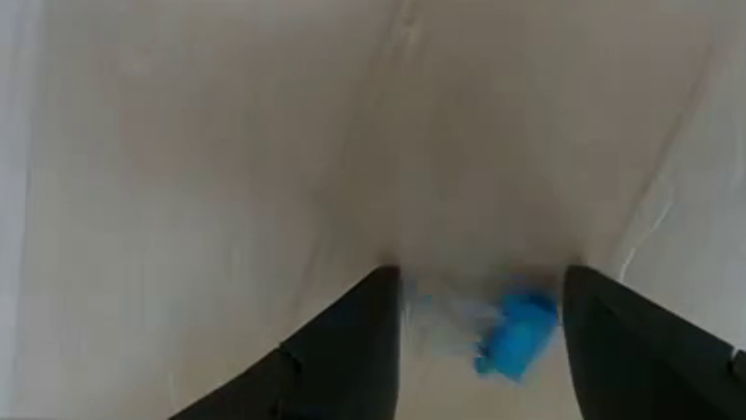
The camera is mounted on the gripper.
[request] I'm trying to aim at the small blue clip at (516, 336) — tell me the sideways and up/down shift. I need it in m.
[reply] Move the gripper 0.010 metres to the right and 0.010 metres down.
